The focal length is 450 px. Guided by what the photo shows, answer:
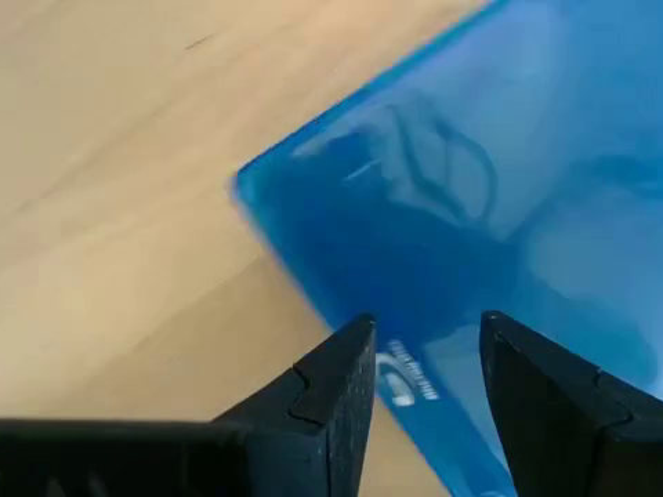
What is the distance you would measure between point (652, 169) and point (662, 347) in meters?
0.05

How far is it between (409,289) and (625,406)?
0.218 ft

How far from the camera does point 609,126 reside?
0.393 ft

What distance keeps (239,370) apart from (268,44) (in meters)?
0.09

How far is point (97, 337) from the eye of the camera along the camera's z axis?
13.1 centimetres

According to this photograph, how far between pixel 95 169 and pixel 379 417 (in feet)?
0.35

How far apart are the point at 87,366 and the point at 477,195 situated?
0.12 meters

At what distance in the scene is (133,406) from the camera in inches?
5.27

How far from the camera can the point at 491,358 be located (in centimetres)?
9.1

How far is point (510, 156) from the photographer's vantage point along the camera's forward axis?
0.390 ft

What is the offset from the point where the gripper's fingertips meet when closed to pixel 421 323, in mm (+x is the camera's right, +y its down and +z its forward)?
(4, 1, 13)

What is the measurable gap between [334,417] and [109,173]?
0.315ft

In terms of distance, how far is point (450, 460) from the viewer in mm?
125

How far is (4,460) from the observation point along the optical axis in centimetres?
3.8

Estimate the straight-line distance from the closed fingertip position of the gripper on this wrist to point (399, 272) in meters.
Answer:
0.02

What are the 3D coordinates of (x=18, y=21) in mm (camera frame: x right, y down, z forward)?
(-78, -57, 120)

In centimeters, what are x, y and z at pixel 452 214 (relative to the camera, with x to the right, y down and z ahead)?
(3.3, -0.9, 12.0)

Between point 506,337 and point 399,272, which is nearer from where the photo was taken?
point 506,337

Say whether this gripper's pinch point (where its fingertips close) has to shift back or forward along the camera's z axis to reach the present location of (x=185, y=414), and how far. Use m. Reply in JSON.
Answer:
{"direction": "forward", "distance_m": 0.027}

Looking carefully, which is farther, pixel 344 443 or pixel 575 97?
pixel 575 97

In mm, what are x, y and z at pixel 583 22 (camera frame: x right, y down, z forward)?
(70, -63, 117)

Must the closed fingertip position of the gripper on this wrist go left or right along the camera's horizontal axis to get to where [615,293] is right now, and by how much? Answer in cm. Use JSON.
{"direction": "right", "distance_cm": 6.3}

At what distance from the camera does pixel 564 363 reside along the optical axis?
7.2cm

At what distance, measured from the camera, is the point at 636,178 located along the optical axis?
122 millimetres

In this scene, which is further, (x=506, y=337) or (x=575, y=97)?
(x=575, y=97)
